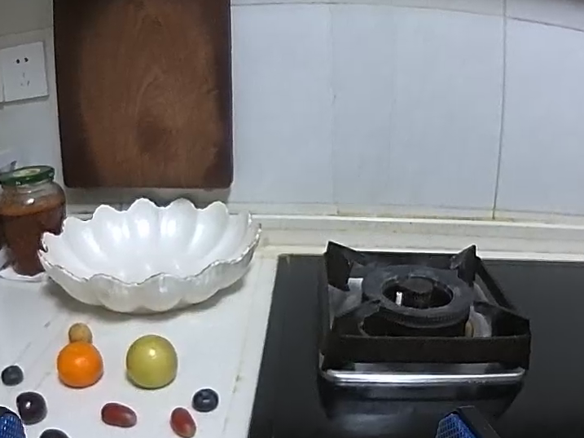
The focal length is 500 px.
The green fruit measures 5 centimeters across.
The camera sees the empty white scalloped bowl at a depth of 73 centimeters.
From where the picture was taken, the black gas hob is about 41 centimeters away.
